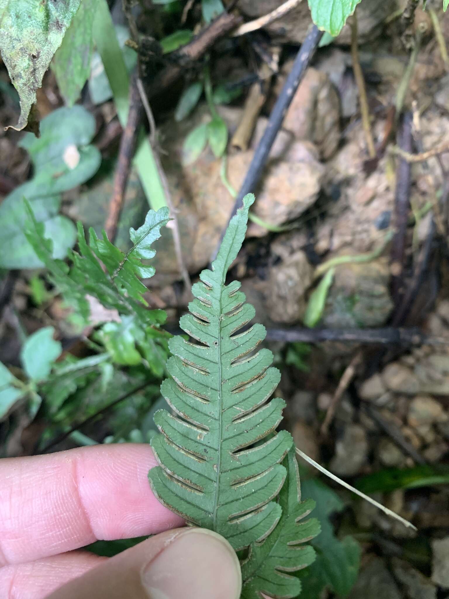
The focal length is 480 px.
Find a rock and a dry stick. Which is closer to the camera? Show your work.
Rock: pixel (217, 201), depth ≈ 15.6 cm
Dry stick: pixel (276, 120), depth ≈ 13.5 cm
Depths: 13.5 < 15.6
Answer: dry stick
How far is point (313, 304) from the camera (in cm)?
15.8
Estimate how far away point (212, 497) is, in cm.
9.3
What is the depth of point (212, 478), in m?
0.093
